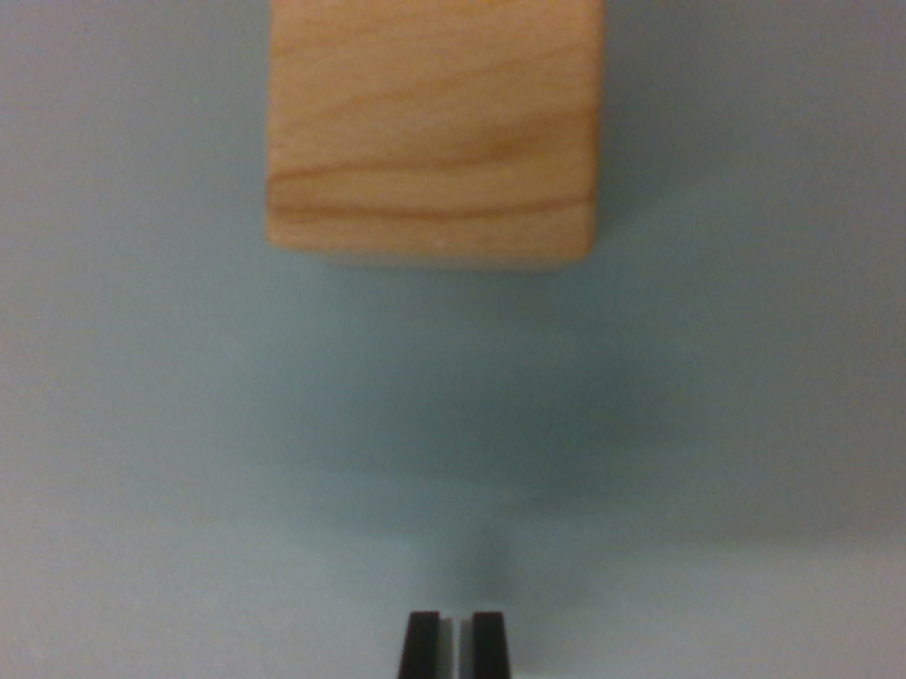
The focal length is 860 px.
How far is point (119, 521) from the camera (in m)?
0.162
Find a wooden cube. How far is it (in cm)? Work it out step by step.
Pixel: (433, 132)
Edge pixels: (266, 124), (599, 135)
Size in the image = √((599 - 266)² + (135 - 124)²) = 333 px
Real size ≈ 4.4 cm
Depth = focal length · real size / size in the image = 860 · 4.4 / 333 = 11.4 cm
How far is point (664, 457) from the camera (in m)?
0.161
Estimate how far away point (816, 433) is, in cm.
16.1
